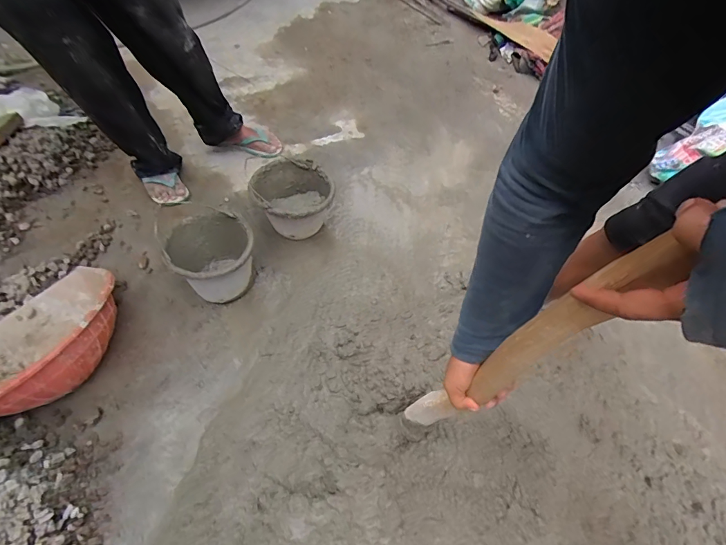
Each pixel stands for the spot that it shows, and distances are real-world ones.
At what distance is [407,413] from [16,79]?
6.796 feet

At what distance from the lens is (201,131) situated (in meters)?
1.331

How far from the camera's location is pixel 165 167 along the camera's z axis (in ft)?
4.260

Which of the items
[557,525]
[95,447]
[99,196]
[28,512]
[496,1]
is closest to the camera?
[557,525]

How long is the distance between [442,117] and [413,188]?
398mm

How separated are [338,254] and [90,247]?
737 mm

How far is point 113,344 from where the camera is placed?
100.3cm

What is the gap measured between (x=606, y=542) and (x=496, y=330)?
466mm

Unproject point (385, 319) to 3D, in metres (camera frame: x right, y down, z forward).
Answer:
(0.056, 0.115, 0.983)

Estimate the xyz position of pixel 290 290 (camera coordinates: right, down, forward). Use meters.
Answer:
(-0.200, 0.051, 1.101)

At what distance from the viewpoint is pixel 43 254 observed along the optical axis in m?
1.173

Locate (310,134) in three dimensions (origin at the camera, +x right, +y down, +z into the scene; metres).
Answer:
(-0.199, -0.526, 1.517)

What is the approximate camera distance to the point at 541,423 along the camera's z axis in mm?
764

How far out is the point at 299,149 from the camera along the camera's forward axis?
4.813 feet

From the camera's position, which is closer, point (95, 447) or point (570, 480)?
point (570, 480)

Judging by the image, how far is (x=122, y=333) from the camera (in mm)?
1020

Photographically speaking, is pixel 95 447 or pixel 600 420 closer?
pixel 600 420

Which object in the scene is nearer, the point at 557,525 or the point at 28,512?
the point at 557,525

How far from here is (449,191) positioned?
1.328 meters

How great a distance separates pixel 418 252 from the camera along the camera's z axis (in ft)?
3.907

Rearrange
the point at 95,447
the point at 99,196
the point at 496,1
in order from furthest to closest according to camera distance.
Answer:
the point at 496,1
the point at 99,196
the point at 95,447

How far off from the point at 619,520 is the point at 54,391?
1135 mm

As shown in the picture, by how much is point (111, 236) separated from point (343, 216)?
718mm
